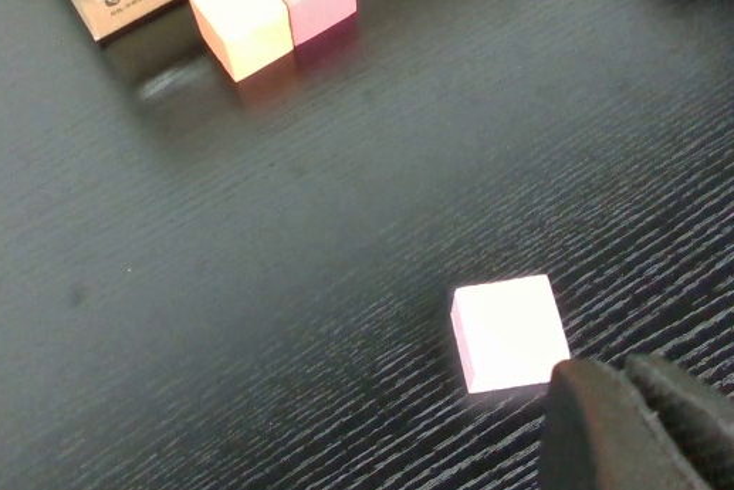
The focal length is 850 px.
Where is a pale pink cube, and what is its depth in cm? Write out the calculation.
Pixel: (511, 341)
Edges: (458, 342), (562, 325)
Span in pixels = √((562 − 458)² + (342 − 325)²) = 105 px
True span ≈ 4.0 cm
Distance = focal length × true span / span in pixels = 850 × 4.0 / 105 = 32.4 cm
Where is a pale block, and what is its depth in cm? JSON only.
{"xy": [240, 14], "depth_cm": 41.1}
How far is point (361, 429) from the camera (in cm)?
35.4
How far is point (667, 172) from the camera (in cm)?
38.7
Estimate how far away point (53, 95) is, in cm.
44.7
